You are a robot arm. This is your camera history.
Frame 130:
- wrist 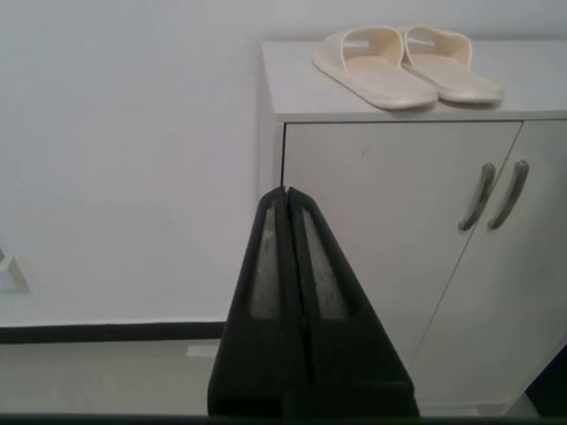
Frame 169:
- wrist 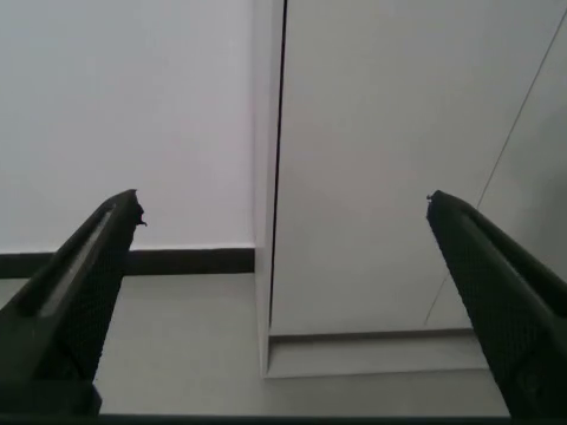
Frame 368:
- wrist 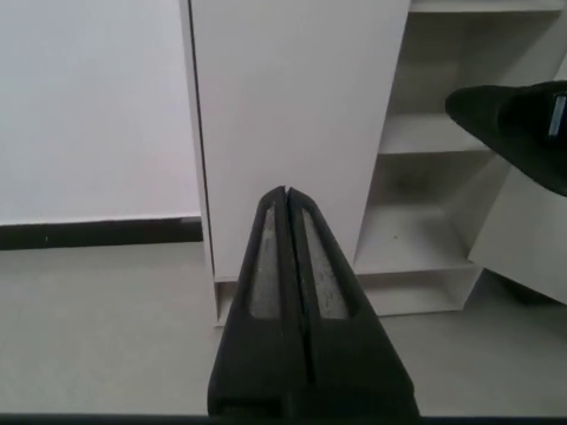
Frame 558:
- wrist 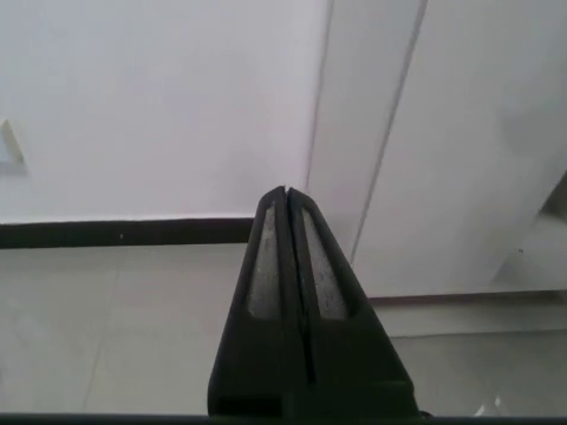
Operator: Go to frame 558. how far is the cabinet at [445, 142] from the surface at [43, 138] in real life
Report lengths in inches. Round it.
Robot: 21
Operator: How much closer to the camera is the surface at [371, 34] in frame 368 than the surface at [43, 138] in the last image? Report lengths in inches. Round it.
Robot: 6
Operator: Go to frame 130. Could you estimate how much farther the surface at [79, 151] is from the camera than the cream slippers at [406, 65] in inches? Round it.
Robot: 7
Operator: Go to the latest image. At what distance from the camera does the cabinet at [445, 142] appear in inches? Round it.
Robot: 15
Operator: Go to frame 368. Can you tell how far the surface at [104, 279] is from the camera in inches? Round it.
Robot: 27
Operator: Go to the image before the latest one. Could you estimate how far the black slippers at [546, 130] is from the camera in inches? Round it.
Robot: 12
